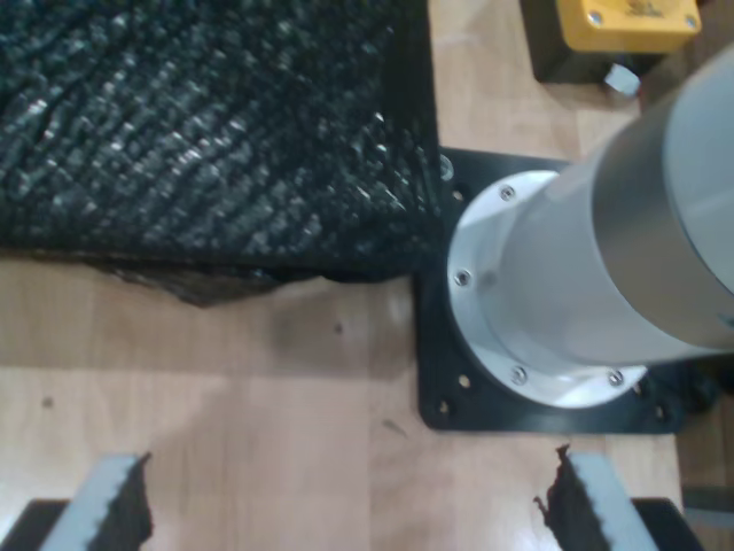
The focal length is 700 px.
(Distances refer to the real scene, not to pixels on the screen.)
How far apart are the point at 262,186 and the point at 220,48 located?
0.052m

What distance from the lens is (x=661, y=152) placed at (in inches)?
8.49

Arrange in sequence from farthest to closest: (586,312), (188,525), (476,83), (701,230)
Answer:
(476,83) → (188,525) → (586,312) → (701,230)

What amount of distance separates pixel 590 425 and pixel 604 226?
5.75 inches

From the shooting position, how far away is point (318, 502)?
31.8cm

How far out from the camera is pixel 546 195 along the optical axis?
297mm

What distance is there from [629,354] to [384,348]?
11.4 centimetres

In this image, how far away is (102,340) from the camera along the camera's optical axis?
31.0cm

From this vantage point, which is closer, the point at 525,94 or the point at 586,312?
the point at 586,312

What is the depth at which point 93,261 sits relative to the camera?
0.918ft

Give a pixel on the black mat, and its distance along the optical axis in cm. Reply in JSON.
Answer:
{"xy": [195, 126], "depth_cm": 23.6}

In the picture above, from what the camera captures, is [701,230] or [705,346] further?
[705,346]

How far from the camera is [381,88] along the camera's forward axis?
0.266 meters

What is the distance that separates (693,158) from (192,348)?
21.9cm

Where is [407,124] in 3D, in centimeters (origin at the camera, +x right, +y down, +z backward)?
(1.5, -6.0, -26.8)

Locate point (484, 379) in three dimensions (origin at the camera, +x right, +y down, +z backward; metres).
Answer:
(0.057, 0.049, -0.345)

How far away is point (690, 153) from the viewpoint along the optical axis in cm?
20.3

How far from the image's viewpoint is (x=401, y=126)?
26.6 cm
